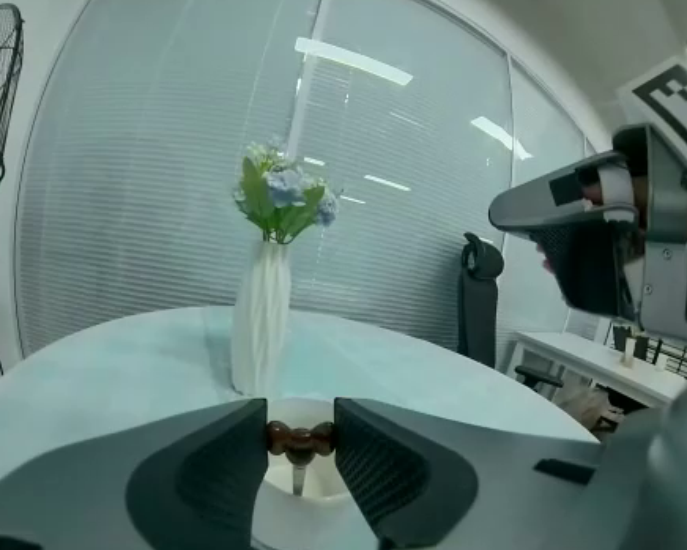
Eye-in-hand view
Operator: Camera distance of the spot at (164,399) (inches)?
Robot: about 8.9 in
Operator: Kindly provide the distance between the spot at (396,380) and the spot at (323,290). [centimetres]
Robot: about 47.1 cm
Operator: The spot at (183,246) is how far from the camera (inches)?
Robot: about 26.5 in
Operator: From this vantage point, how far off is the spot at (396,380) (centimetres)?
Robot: about 44.5 cm
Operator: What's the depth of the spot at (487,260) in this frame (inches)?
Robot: about 35.7 in
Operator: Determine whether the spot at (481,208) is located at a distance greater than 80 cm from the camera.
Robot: yes
